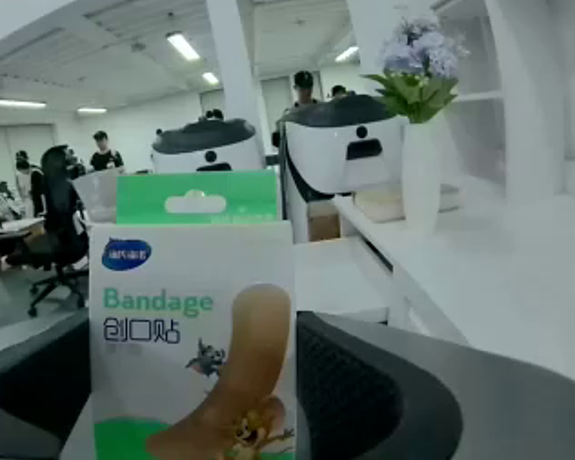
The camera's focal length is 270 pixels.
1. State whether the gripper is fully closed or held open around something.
Held open around a box
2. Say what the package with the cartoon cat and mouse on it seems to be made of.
Thin cardboard
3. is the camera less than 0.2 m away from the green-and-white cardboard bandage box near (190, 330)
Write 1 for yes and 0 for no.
1
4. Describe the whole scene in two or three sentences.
A box of bandages is held up close to the camera between dark gripper fingers in a bright, white room. Behind it are white machines with dark tops, and a white vase of bluish-purple flowers stands on a white surface to the right. Several people and an office chair can be seen in the background on the left.
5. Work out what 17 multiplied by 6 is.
17 multiplied by 6 is 102.
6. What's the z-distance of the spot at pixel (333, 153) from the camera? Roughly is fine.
approx. 1.2 m
